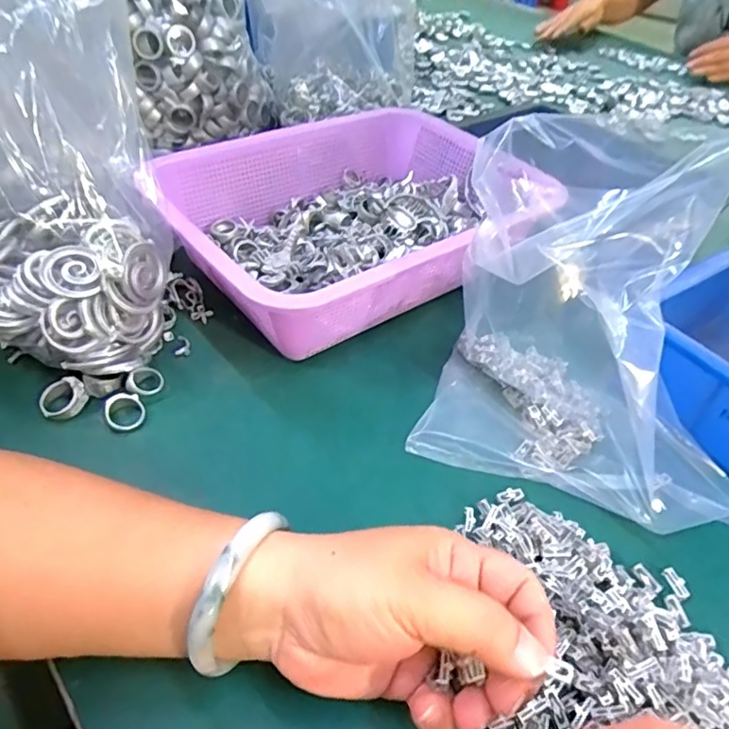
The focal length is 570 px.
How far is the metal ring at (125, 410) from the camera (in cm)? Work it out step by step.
Endpoints: (103, 412), (146, 412)
Actual size ≈ 2.7 cm
Size in the image = 146 − 103 = 43 px
Depth = focal length × actual size ÷ size in the image = 570 × 2.7 ÷ 43 = 35.8 cm
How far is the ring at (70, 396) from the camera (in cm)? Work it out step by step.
Endpoints: (39, 398), (89, 397)
Actual size ≈ 3.2 cm
Size in the image = √((89 − 39)² + (398 − 397)²) = 50 px
Depth = focal length × actual size ÷ size in the image = 570 × 3.2 ÷ 50 = 36.5 cm
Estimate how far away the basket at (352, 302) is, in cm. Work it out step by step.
Endpoints: (152, 162), (473, 162)
Actual size ≈ 27.3 cm
Size in the image = 473 − 152 = 321 px
Depth = focal length × actual size ÷ size in the image = 570 × 27.3 ÷ 321 = 48.5 cm
